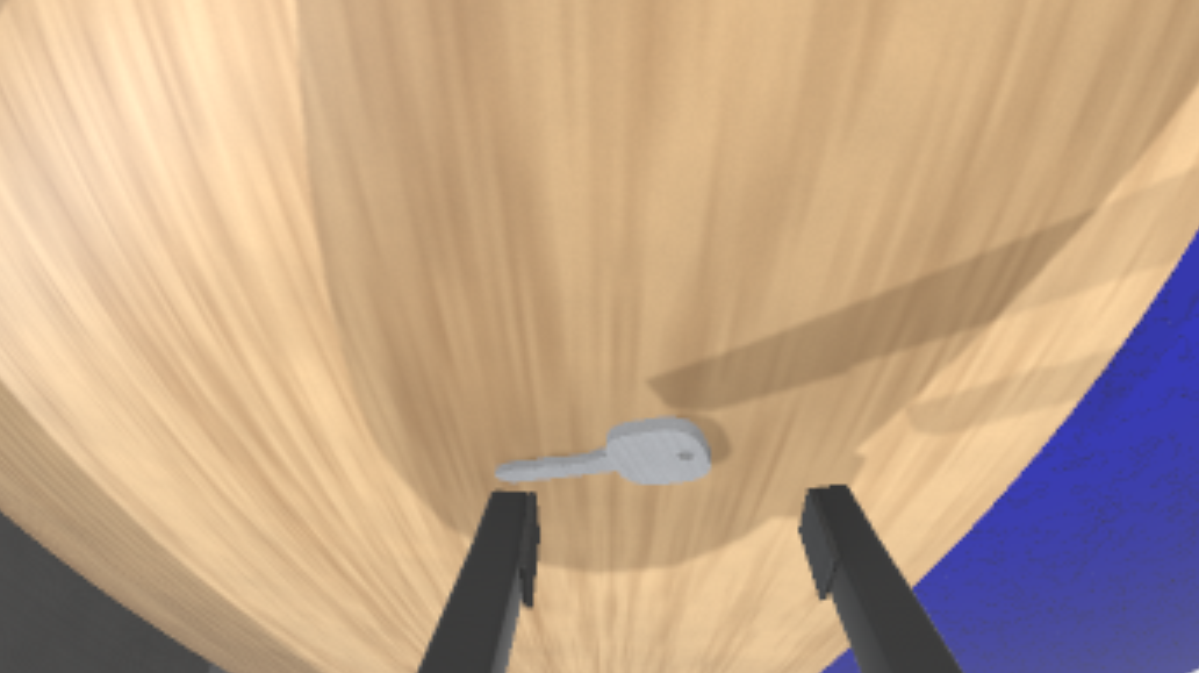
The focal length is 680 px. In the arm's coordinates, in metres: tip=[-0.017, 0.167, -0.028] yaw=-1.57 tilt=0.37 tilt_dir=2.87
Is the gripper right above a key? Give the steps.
Key: at (632, 455)
Spot straight below the gripper: (676, 442)
Error right in the image ~ -0.011 m
Error up in the image ~ -0.007 m
Image right, in the arm's axes = (cos(yaw), sin(yaw)) = (cos(-1.57), sin(-1.57)) = (0.001, -1.000)
Image up, in the arm's axes = (-sin(yaw), cos(yaw)) = (1.000, 0.001)
Move = error right * image right + error up * image up = -0.011 * (0.001, -1.000) + (-0.007) * (1.000, 0.001) = (-0.007, 0.011) m
Goal = tip + move = (-0.017, 0.167) + (-0.007, 0.011) = (-0.024, 0.178) m
Length of the move = sqrt((-0.007)**2 + 0.011**2) = 0.013 m
Lined up (within 0.02 m)? 0.013 < 0.02, so yes
